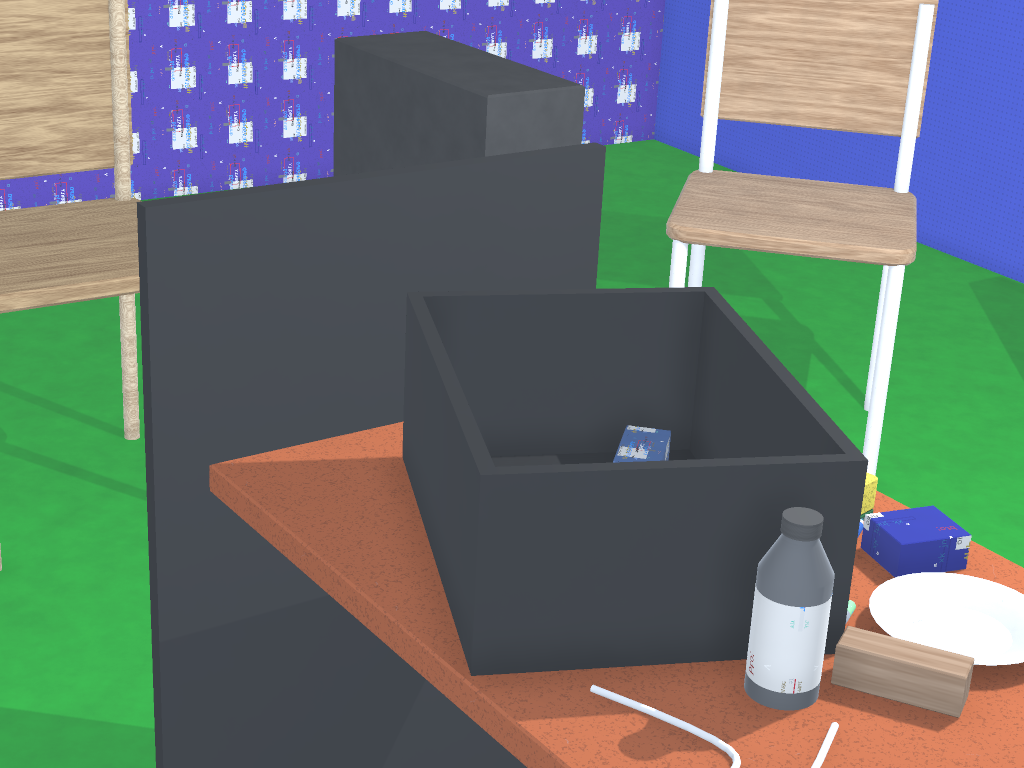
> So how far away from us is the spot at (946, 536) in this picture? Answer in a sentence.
It's roughly 151 centimeters from the lens.
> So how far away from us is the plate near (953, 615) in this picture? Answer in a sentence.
It's roughly 144 centimeters from the lens.
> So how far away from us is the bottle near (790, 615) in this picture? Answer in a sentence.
It's roughly 127 centimeters from the lens.
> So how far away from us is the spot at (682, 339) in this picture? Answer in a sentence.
It's roughly 168 centimeters from the lens.
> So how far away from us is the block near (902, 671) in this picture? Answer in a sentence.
It's roughly 131 centimeters from the lens.
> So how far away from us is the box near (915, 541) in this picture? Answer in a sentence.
It's roughly 150 centimeters from the lens.
